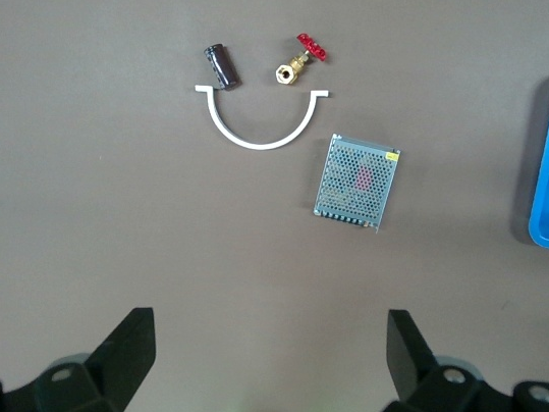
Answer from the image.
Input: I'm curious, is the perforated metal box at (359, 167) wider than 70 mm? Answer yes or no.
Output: yes
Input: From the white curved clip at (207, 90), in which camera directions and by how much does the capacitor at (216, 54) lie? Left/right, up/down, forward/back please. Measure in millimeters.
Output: right 16 mm, then up 49 mm, then back 13 mm
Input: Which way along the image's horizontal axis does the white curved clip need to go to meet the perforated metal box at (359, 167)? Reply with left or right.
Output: right
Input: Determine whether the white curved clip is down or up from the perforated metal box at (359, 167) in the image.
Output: up
